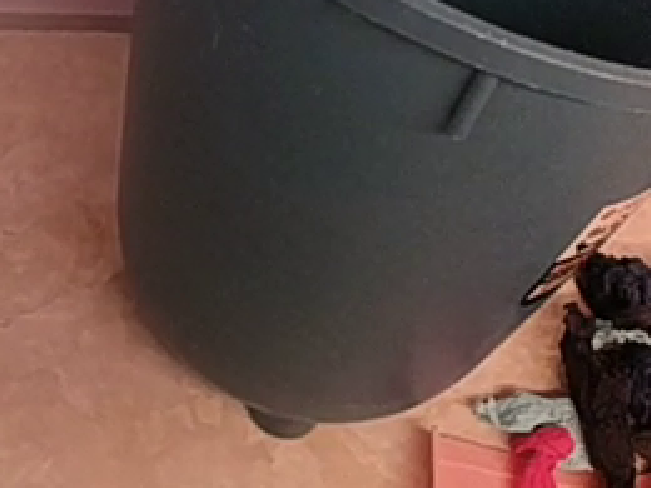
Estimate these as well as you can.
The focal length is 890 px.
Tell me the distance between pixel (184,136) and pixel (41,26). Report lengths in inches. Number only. 12.4
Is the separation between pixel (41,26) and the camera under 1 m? Yes.
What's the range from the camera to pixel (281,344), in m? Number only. 0.341
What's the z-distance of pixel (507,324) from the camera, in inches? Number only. 13.3
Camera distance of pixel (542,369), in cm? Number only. 49.7
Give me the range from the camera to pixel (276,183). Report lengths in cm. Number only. 27.3
